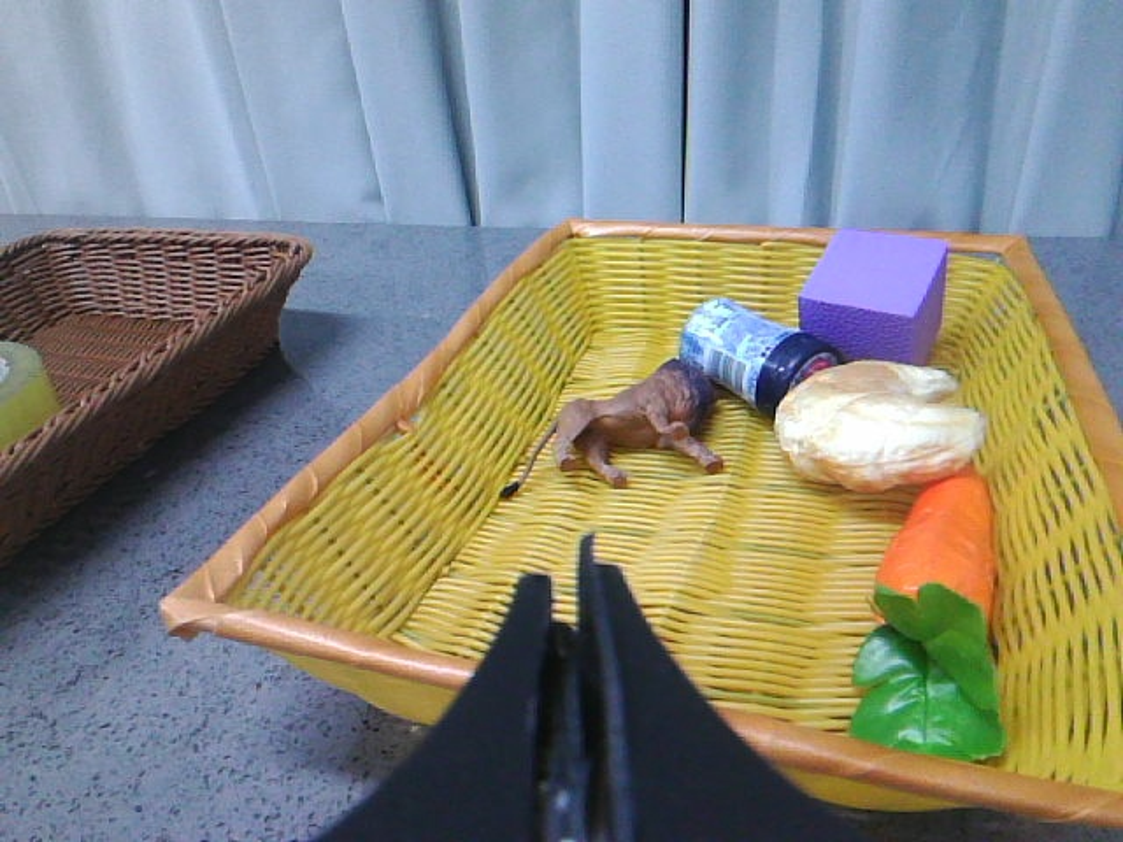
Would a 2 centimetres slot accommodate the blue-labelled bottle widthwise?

no

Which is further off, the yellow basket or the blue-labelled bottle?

the blue-labelled bottle

